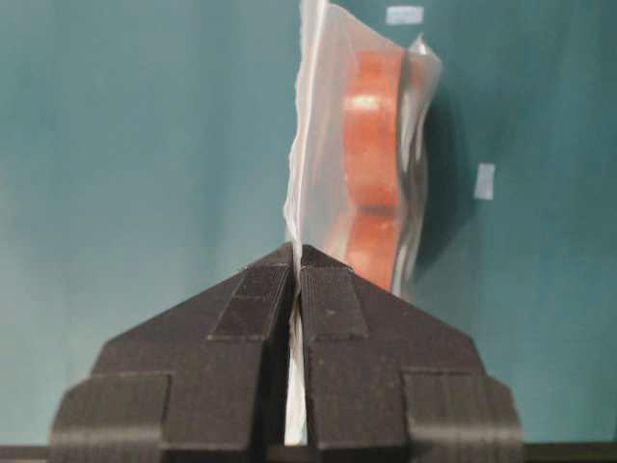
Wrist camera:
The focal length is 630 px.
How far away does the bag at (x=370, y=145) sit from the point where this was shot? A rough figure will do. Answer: 23 centimeters
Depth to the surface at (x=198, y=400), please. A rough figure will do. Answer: 8 centimeters
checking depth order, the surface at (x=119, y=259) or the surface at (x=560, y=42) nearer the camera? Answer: the surface at (x=560, y=42)
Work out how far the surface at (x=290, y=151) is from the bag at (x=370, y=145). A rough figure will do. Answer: 12 centimeters
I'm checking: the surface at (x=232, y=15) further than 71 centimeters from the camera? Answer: no
